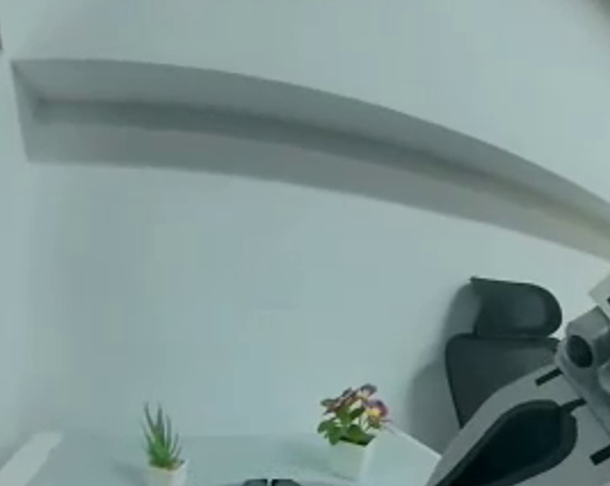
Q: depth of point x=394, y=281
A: 86.9 centimeters
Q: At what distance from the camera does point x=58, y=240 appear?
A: 62.2 centimeters
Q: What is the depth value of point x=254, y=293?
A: 74.4 centimeters
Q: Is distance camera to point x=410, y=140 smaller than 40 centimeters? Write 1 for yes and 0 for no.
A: 0
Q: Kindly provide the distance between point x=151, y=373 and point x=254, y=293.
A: 28.3 centimeters
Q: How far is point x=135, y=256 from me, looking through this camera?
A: 67.1 centimeters
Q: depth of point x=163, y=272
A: 68.6 centimeters
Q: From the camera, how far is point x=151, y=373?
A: 64.3 centimeters
